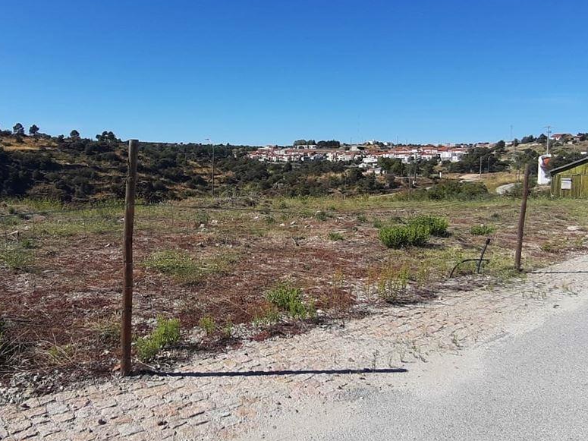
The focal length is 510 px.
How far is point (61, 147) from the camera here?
135 feet

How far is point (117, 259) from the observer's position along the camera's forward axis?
7959 millimetres

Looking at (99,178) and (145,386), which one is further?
(99,178)

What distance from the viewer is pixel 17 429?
277cm

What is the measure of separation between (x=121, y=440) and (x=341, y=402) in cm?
146

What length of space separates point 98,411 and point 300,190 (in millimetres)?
29346

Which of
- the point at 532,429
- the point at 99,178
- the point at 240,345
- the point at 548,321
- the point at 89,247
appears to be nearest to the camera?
the point at 532,429

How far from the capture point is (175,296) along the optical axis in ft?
19.4

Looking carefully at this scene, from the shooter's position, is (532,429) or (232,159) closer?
(532,429)

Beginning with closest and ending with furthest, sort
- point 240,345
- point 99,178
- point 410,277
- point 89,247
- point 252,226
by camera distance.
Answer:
point 240,345 → point 410,277 → point 89,247 → point 252,226 → point 99,178

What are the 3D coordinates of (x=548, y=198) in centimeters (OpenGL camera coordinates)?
(1377, 121, -3002)

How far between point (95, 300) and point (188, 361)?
2.06m

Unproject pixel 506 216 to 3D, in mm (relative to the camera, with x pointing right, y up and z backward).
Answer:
(6842, 127, -17719)

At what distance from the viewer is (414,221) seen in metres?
12.2

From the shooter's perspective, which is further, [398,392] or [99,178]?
[99,178]

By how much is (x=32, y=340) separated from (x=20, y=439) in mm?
1574

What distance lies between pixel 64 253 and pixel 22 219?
19.2 feet

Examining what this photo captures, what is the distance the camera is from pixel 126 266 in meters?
3.64

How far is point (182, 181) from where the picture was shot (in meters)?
33.7

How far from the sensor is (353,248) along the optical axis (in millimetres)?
10200

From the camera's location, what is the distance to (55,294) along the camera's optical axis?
5.63m

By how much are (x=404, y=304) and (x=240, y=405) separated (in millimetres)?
3155

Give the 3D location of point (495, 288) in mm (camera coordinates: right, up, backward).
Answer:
(2580, -890, -7046)
